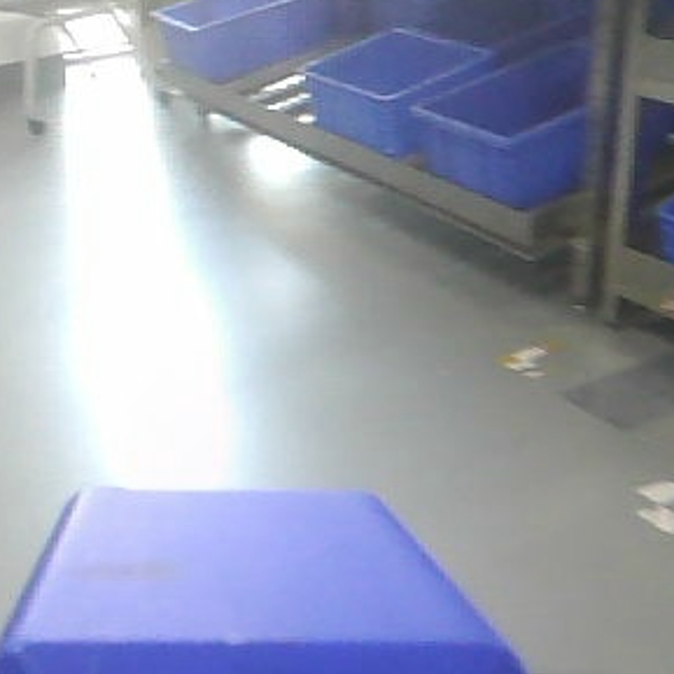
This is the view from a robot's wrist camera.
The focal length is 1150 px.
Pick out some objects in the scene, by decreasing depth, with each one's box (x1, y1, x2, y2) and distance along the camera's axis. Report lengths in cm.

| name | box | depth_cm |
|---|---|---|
| blue plastic bin | [306, 30, 494, 156] | 270.5 |
| blue plastic bin | [415, 42, 590, 208] | 262.8 |

